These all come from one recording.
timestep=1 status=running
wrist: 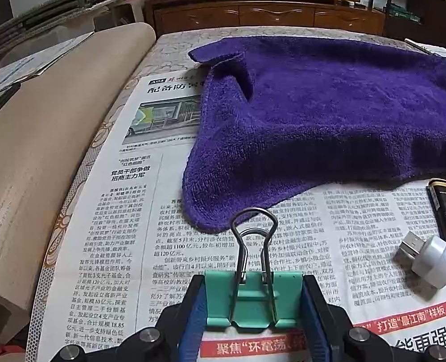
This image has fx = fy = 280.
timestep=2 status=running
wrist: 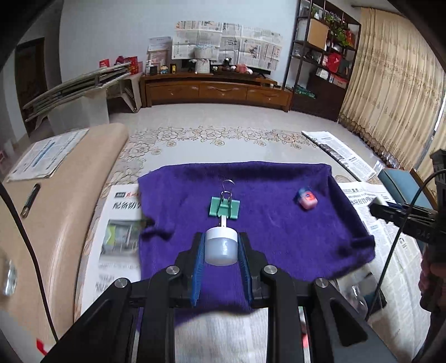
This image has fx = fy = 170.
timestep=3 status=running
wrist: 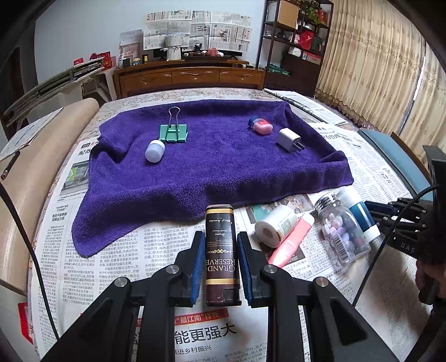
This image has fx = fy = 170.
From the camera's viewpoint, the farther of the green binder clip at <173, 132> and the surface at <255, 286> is the green binder clip at <173, 132>.
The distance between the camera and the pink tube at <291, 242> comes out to 0.143 metres.
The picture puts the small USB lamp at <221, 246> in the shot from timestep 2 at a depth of 0.109 metres.
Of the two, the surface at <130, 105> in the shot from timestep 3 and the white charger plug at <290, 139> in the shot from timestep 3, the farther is the surface at <130, 105> in the shot from timestep 3.
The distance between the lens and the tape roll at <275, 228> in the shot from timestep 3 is 0.133 metres.
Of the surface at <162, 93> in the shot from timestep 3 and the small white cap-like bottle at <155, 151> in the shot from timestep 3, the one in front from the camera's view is the small white cap-like bottle at <155, 151> in the shot from timestep 3.
